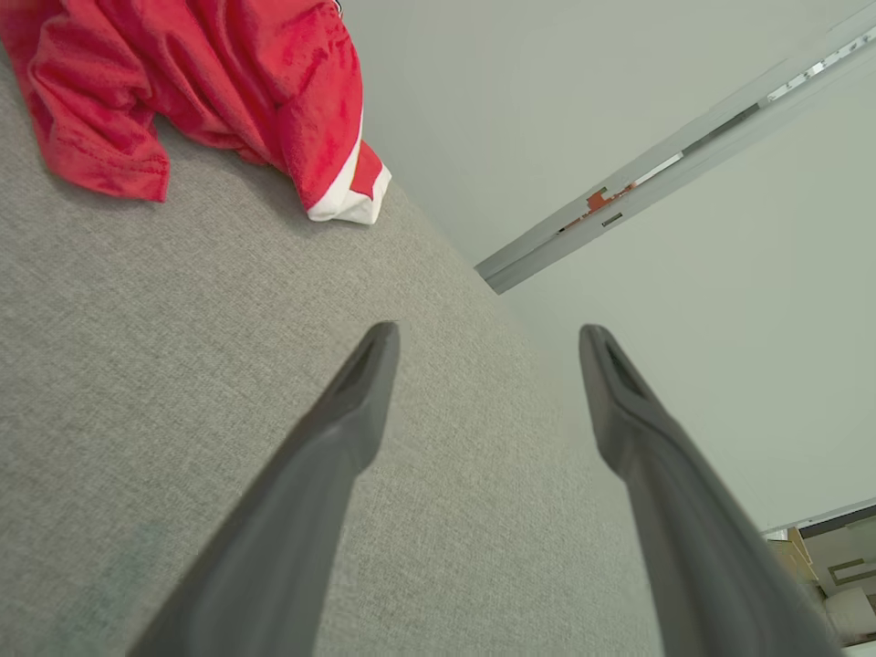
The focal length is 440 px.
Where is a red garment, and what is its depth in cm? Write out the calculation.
Location: (242, 67)
Edge pixels: (30, 111), (361, 111)
Size in pixels = 361 − 30 = 331 px
True size ≈ 15.9 cm
Depth = focal length × true size / size in pixels = 440 × 15.9 / 331 = 21.1 cm
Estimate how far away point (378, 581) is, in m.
0.20
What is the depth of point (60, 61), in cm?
16.3
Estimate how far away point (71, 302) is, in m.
0.15
